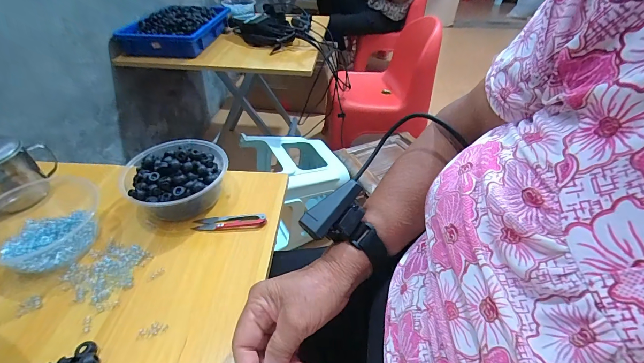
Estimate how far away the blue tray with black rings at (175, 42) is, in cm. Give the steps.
Opposite edges: (112, 39), (227, 17)
Real size: about 36.9 cm
Apparent size = sqrt((227 - 112)^2 + (39 - 17)^2) = 117 px
Focal length: about 300 px
Distance from the camera = focal length * real size / apparent size = 300 * 36.9 / 117 = 94.6 cm
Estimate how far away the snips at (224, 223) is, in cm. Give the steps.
Opposite edges: (192, 227), (266, 221)
Real size: about 10.4 cm
Apparent size = sqrt((266 - 192)^2 + (227 - 221)^2) = 74 px
Distance from the camera = focal length * real size / apparent size = 300 * 10.4 / 74 = 42.2 cm
